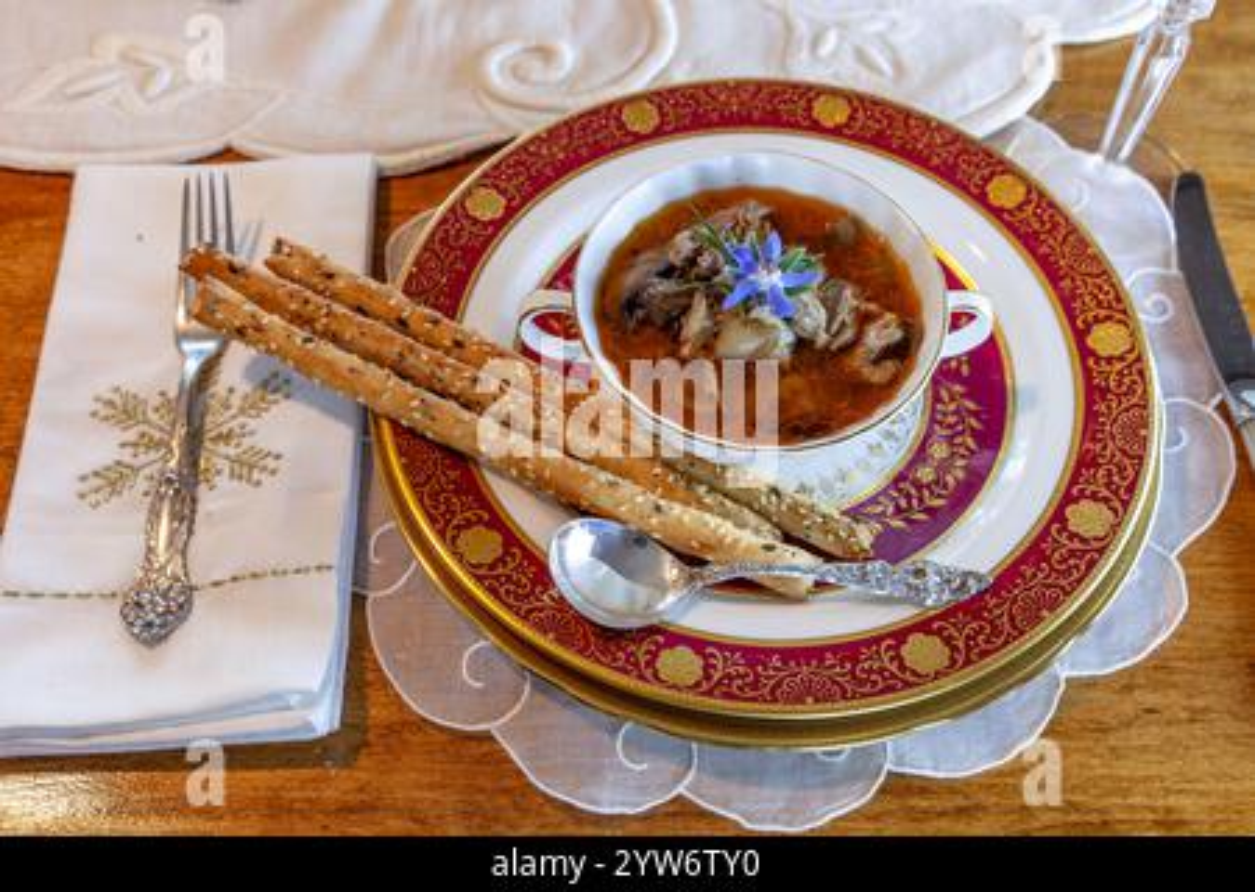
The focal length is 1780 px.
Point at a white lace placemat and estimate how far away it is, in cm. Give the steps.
Pixel: (852, 773)
Opposite edges: (517, 756), (1211, 405)
Size in pixels = √((1211 - 517)² + (756 - 405)²) = 778 px
Physical size ≈ 28.5 cm
Depth = focal length · physical size / size in pixels = 1780 · 28.5 / 778 = 65.2 cm
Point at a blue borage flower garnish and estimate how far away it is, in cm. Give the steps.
Pixel: (765, 271)
Opposite edges: (701, 232), (810, 288)
Size in pixels = √((810 - 701)² + (288 - 232)²) = 123 px
Physical size ≈ 4.5 cm
Depth = focal length · physical size / size in pixels = 1780 · 4.5 / 123 = 65.1 cm
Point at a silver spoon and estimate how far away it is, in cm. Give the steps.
Pixel: (662, 581)
Opposite edges: (550, 570), (985, 586)
Size in pixels = √((985 - 550)² + (586 - 570)²) = 435 px
Physical size ≈ 15.4 cm
Depth = focal length · physical size / size in pixels = 1780 · 15.4 / 435 = 63.0 cm
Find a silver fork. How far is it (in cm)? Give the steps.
Pixel: (188, 425)
Opposite edges: (154, 642), (210, 174)
Size in pixels = √((210 - 154)² + (642 - 174)²) = 471 px
Physical size ≈ 17.7 cm
Depth = focal length · physical size / size in pixels = 1780 · 17.7 / 471 = 66.9 cm
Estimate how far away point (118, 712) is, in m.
0.62
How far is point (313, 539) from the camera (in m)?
0.67
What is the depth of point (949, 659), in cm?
61.2
